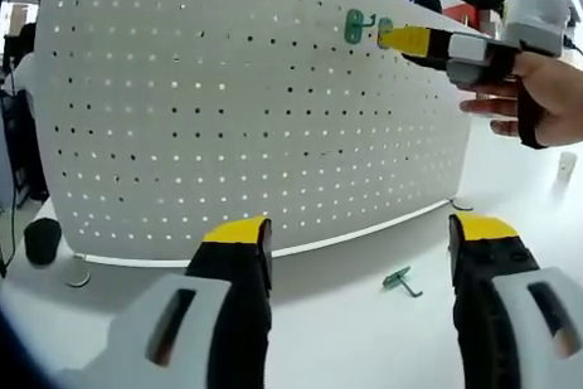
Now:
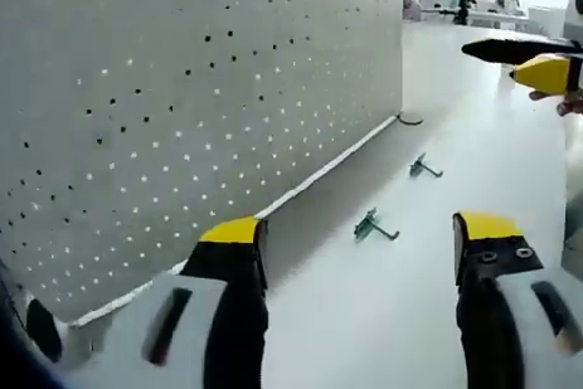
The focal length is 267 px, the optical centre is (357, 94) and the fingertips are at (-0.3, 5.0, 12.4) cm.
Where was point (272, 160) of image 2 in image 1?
[316, 208]
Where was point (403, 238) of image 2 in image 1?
[426, 298]
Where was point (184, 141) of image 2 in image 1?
[246, 164]
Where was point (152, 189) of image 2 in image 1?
[203, 191]
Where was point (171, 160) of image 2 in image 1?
[229, 175]
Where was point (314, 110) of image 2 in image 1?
[367, 176]
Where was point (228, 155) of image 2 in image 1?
[279, 189]
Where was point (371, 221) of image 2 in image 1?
[401, 277]
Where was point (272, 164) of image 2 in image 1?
[315, 211]
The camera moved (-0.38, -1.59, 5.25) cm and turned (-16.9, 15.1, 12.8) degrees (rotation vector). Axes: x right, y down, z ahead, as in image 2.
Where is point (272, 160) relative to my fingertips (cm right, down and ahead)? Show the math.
Same point in image 1: (316, 208)
Lens distortion: too large to triangulate
Estimated depth: about 31.0 cm
Right of the camera: about -10.5 cm
Down from the camera: about 8.1 cm
From the fingertips = (right, down, depth) - fingertips = (-10.5, 8.1, 31.0) - (-0.3, 5.0, 12.4) = (-10.2, 3.1, 18.6) cm
Between the fingers? no
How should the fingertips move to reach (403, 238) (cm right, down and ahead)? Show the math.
Same point in image 1: (426, 298)
Lens distortion: too large to triangulate
Estimated depth: about 27.2 cm
Right of the camera: about 5.3 cm
Down from the camera: about 16.5 cm
From the fingertips = (right, down, depth) - fingertips = (5.3, 16.5, 27.2) - (-0.3, 5.0, 12.4) = (5.6, 11.5, 14.8) cm
Between the fingers? no
